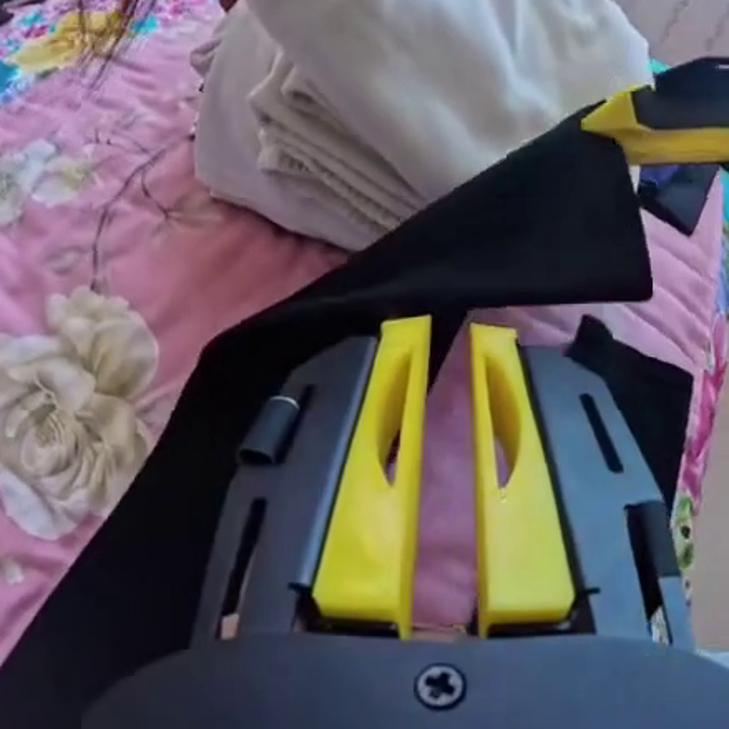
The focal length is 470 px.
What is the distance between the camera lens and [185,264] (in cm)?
38.0

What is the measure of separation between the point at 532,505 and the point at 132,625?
28.6 centimetres

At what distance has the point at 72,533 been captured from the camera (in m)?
0.287

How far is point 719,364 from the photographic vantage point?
1.327 feet

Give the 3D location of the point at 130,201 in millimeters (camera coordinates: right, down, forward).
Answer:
(-228, -145, 405)

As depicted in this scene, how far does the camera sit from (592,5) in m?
0.281

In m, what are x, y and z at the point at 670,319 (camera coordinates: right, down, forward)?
(0.293, -0.039, 0.386)

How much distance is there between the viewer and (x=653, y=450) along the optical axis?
31.1 cm

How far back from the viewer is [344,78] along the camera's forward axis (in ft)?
0.750

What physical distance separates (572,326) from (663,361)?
9.9 centimetres

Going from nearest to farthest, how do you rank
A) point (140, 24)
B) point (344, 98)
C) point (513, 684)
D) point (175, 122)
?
point (513, 684)
point (344, 98)
point (175, 122)
point (140, 24)

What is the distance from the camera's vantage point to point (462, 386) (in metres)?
0.328

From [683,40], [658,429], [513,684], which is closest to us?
[513,684]

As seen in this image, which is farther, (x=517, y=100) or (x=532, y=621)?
(x=517, y=100)

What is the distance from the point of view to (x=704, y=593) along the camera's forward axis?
792mm

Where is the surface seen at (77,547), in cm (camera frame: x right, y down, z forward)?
(-20.0, 12.5, 28.3)

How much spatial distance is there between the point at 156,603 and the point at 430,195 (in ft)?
1.002

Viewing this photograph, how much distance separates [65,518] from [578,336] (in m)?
0.414

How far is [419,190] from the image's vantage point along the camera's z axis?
0.277m

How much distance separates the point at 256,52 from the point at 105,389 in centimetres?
27.2

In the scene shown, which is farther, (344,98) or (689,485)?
(689,485)

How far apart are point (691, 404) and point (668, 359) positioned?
0.157 ft

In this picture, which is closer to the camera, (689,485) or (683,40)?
(689,485)
